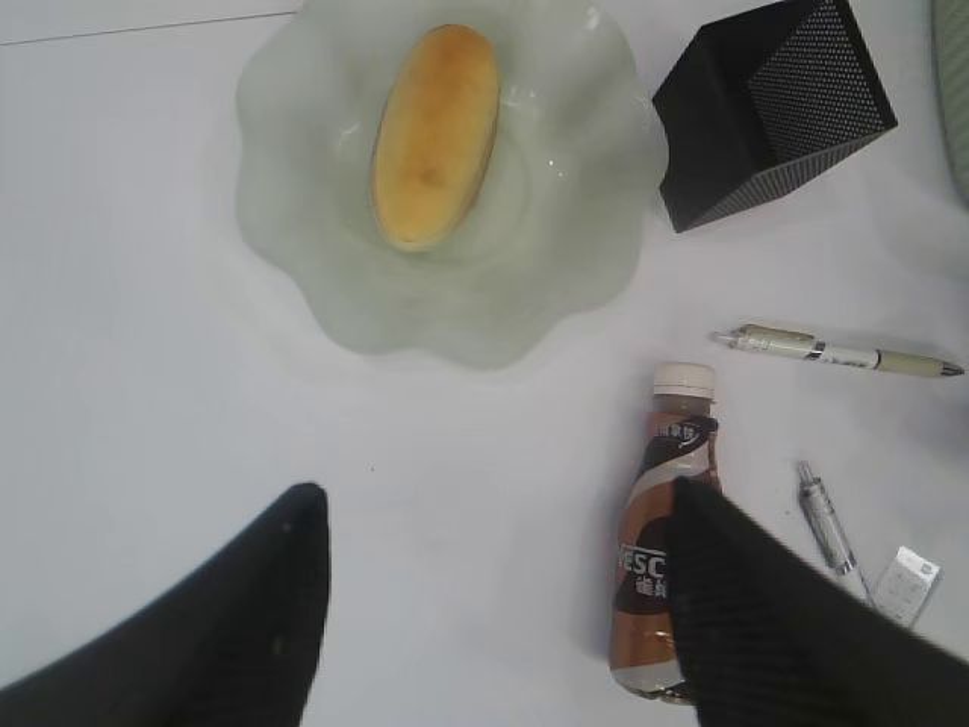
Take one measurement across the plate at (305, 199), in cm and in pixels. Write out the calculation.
Physical size ≈ 20.8 cm
Edge pixels: (238, 184), (657, 184)
Size in the image = 657 − 238 = 419 px
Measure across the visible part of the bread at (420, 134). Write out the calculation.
Physical size ≈ 5.6 cm
Edge pixels: (382, 125), (490, 152)
Size in the image = √((490 − 382)² + (152 − 125)²) = 111 px
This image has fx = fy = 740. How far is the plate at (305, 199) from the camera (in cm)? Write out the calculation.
Distance from the camera = focal length × physical size / size in the image = 740 × 20.8 / 419 = 36.7 cm
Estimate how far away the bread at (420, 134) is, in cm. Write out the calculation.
Distance from the camera = focal length × physical size / size in the image = 740 × 5.6 / 111 = 37.3 cm
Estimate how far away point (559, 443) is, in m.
0.42
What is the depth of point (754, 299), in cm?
43.4
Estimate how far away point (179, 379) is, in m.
0.41
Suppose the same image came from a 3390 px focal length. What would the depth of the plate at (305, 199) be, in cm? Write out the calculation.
Distance from the camera = focal length × physical size / size in the image = 3390 × 20.8 / 419 = 168.3 cm
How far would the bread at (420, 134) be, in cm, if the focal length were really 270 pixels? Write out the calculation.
Distance from the camera = focal length × physical size / size in the image = 270 × 5.6 / 111 = 13.6 cm
